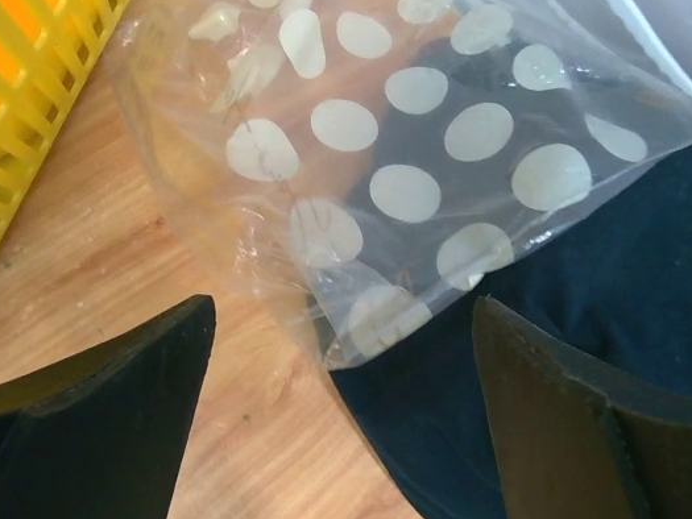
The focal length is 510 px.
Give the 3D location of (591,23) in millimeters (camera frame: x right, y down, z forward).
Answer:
(134, -129, 270)

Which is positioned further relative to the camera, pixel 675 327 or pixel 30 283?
pixel 30 283

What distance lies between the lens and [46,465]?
7.4cm

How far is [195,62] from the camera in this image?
0.264 meters

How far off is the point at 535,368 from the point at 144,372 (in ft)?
0.251

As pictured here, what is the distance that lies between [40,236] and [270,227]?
11.1cm

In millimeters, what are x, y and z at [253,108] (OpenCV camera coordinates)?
(-47, -77, 261)

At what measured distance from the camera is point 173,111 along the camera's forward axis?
26.0 cm

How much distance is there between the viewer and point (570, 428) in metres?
0.081

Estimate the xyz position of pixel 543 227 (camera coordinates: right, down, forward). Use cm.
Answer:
(7.1, -1.2, 18.0)

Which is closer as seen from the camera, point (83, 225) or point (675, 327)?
point (675, 327)

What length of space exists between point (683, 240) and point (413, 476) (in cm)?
14.5

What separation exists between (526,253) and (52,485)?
153mm

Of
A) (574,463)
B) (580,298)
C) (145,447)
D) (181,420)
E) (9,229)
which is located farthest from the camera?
(9,229)

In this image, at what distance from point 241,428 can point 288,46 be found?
0.645 ft

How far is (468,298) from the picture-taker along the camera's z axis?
19.0 centimetres

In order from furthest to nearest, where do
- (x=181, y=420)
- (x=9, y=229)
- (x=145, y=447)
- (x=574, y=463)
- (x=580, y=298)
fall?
(x=9, y=229)
(x=580, y=298)
(x=181, y=420)
(x=145, y=447)
(x=574, y=463)

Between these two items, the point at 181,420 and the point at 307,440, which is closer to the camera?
the point at 181,420

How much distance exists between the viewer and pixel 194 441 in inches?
10.10

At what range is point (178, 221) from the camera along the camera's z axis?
261 millimetres

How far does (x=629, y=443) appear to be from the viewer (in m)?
0.063

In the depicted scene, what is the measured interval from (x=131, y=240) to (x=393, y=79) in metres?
0.154

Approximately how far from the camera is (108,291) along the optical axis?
10.01 inches
